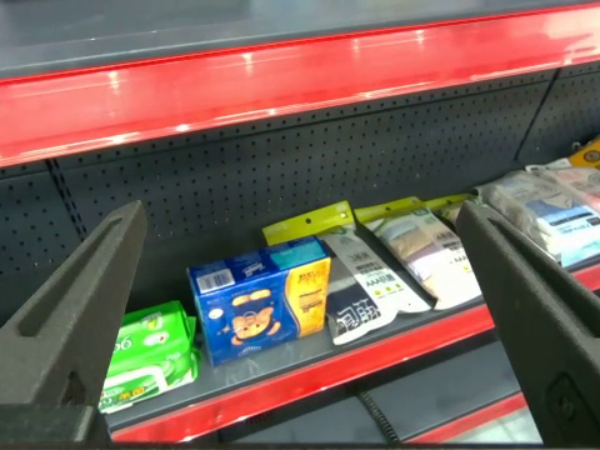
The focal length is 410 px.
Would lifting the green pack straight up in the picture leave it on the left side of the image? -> Yes.
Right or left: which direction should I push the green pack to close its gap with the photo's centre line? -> Right.
